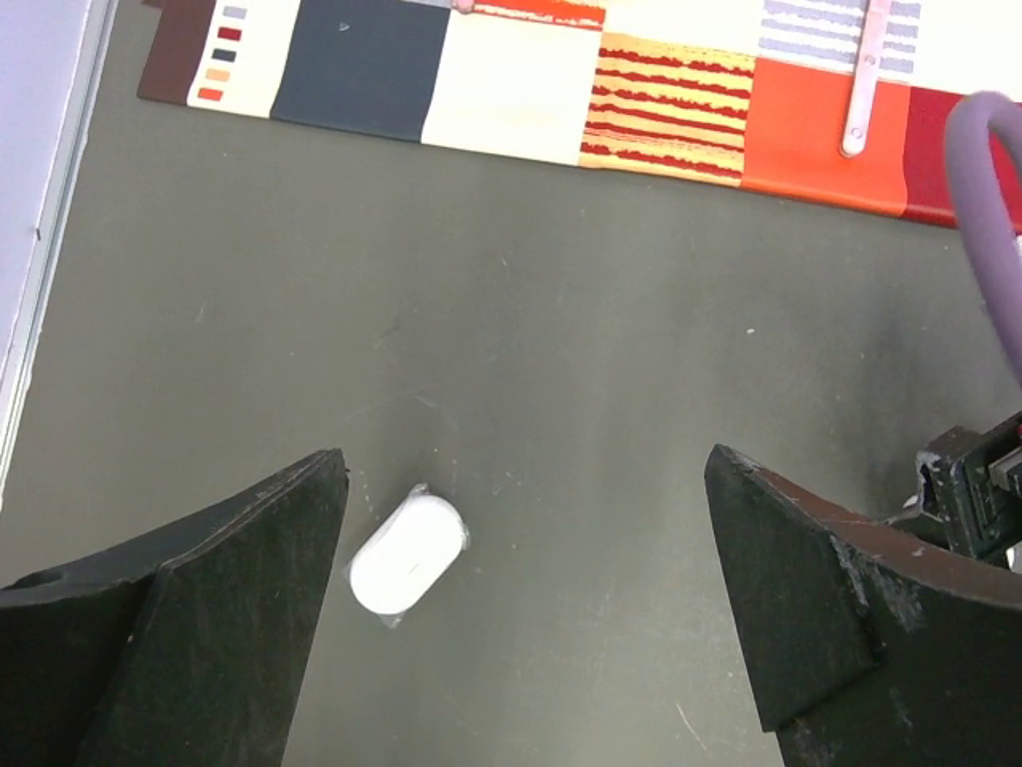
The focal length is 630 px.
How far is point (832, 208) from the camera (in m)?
0.356
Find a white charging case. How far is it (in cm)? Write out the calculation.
Pixel: (423, 536)
Opposite edges: (363, 603), (450, 507)
Size in pixels = sqrt((450 - 363)**2 + (603 - 507)**2) = 130 px
Real size ~ 6.5 cm
Distance from the camera = focal length * real size / size in pixels = 630 * 6.5 / 130 = 31.5 cm
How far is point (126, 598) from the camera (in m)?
0.070
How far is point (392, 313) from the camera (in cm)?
35.5
